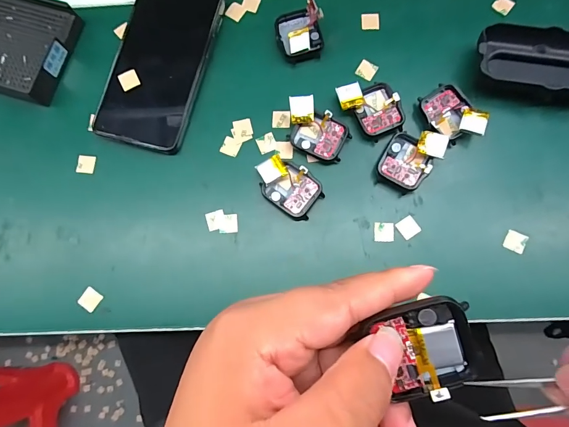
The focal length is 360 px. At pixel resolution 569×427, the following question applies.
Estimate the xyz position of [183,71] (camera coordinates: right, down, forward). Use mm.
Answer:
(-88, -124, 315)

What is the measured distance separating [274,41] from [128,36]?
0.430ft

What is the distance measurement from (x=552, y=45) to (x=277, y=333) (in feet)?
1.120

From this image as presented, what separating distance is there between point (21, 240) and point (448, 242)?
35.7cm

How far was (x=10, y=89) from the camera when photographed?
31.5 centimetres

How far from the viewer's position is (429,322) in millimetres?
146

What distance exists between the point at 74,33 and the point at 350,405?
38.2 centimetres

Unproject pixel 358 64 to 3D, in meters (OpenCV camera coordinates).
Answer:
(0.066, -0.132, 0.319)

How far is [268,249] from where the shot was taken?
29.7 cm

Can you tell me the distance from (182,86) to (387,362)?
27.6 centimetres

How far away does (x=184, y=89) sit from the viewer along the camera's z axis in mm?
314

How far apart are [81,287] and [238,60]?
0.236 metres

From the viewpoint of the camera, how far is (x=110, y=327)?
291 mm

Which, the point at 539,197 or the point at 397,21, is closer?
the point at 539,197

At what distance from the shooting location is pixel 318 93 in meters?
0.316

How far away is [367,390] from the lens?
121 mm

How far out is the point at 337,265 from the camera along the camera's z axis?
29.0 cm

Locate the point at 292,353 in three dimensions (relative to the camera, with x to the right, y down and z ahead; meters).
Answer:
(0.003, 0.051, 0.130)

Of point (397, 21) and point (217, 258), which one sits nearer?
point (217, 258)

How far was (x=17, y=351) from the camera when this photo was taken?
1001 mm
